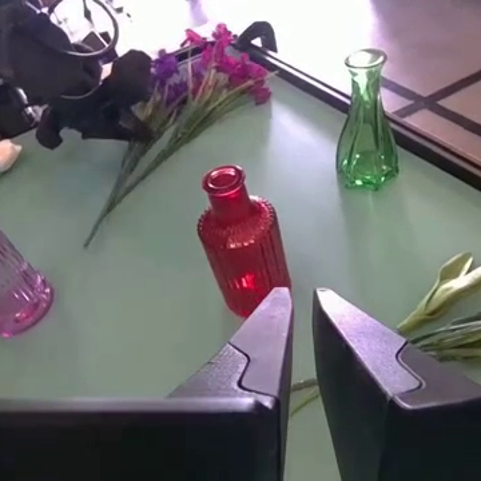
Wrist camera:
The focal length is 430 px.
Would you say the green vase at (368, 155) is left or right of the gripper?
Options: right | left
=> right
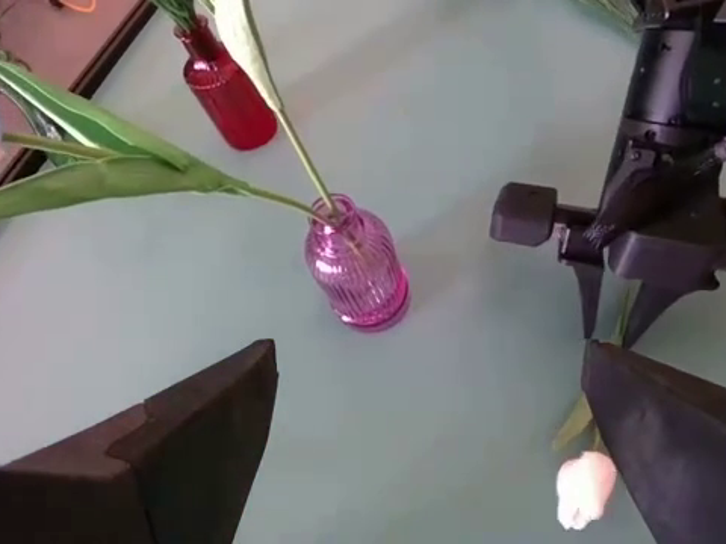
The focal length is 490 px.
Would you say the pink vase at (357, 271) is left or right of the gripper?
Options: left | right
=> left
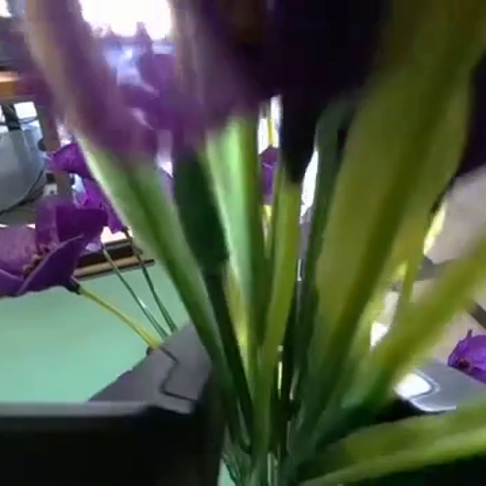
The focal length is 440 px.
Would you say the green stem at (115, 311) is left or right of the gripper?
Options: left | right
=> left
